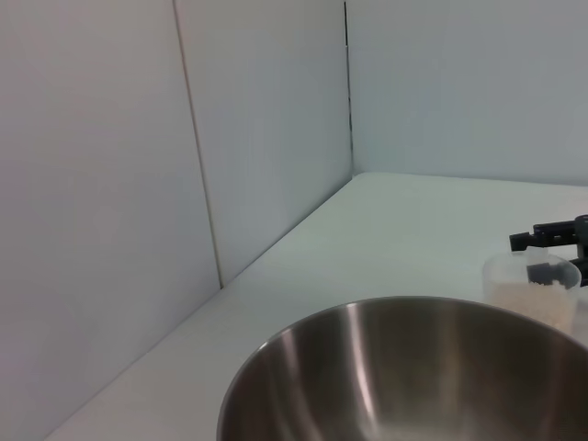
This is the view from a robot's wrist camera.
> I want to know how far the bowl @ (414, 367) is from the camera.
roughly 38.6 cm
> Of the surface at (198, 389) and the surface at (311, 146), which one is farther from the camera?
the surface at (311, 146)
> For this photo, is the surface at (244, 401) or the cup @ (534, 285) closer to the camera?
the surface at (244, 401)
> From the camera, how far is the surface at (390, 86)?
roughly 83.7 cm
